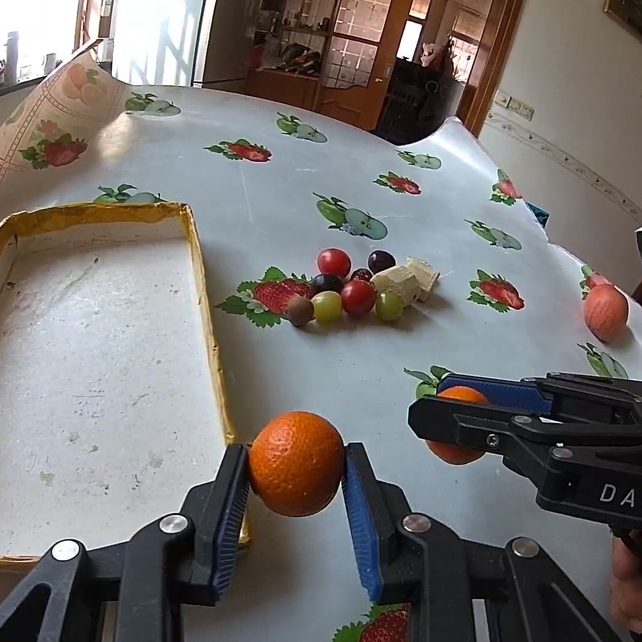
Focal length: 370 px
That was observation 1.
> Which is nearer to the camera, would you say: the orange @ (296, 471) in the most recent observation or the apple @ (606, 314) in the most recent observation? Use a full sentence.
Between the orange @ (296, 471) in the most recent observation and the apple @ (606, 314) in the most recent observation, the lens is nearest to the orange.
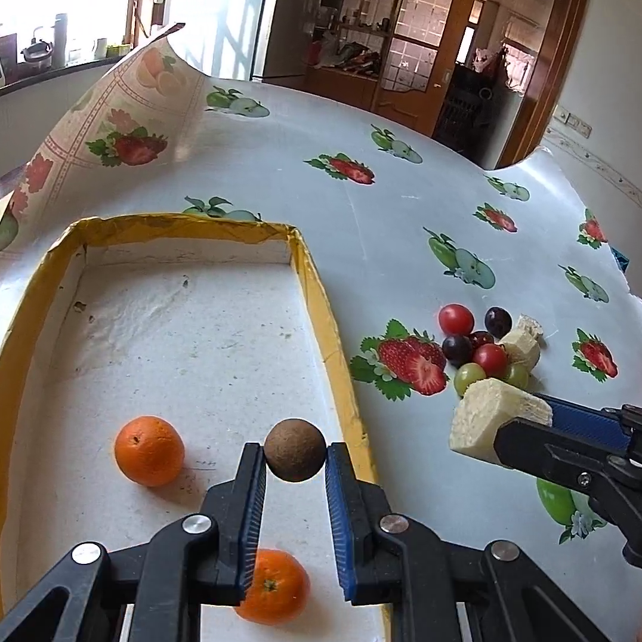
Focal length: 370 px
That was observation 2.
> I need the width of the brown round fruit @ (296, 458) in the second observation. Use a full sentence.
Measured across, the brown round fruit @ (296, 458) in the second observation comes to 0.8in.
